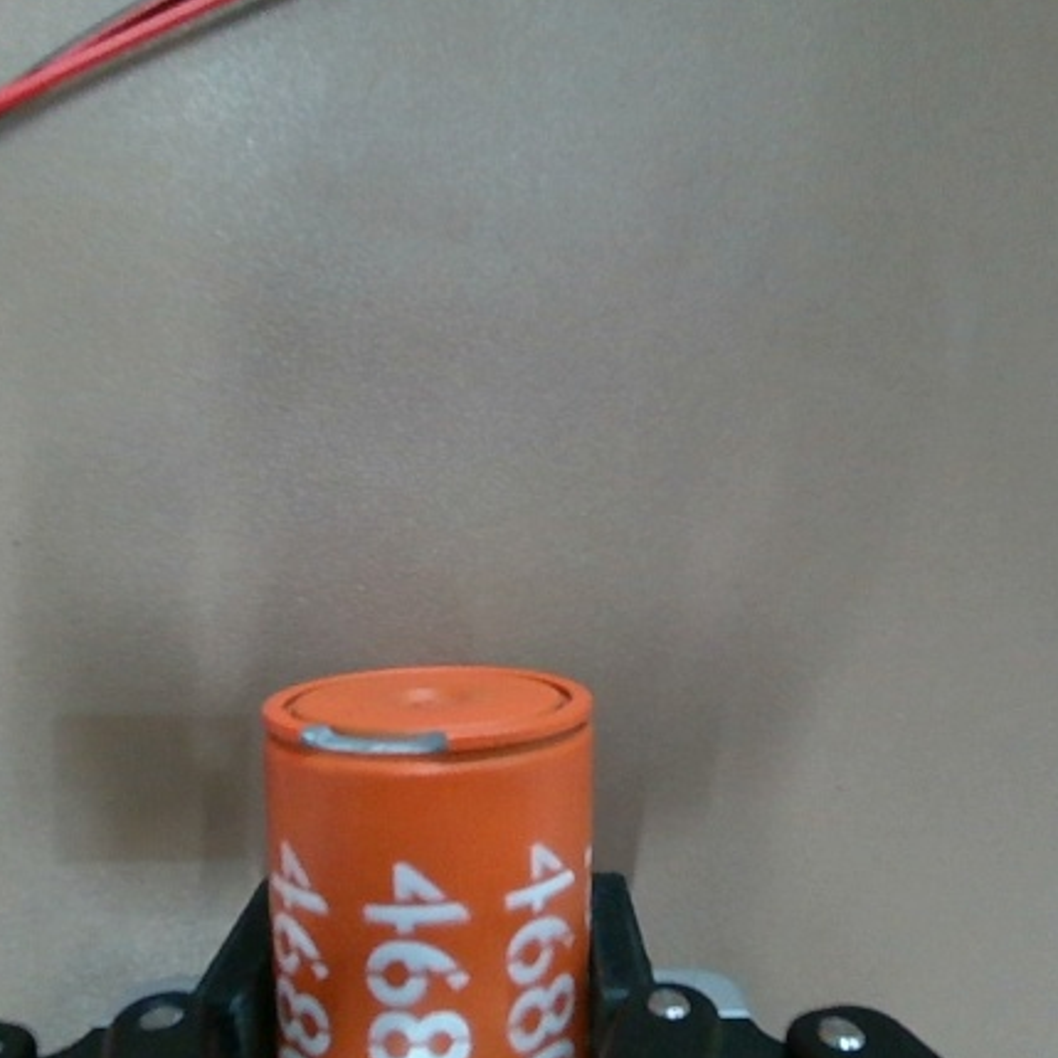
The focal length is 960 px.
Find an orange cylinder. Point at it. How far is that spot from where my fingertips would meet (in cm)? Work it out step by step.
Where the fingertips would meet: at (443, 926), depth: about 16.4 cm
Orange cylinder: at (427, 790), depth: about 10.9 cm
Forward = object depth - fingertip depth = 10.9 - 16.4 = -5.5 cm
Right of the fingertips: about 0.2 cm
Down from the fingertips: about -3.7 cm
Distance = sqrt(forward^2 + right^2 + down^2) = sqrt((-5.5)^2 + 0.2^2 + (-3.7)^2) = 6.6 cm
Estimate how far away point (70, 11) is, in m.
0.140
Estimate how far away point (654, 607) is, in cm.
15.8
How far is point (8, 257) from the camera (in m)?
0.142
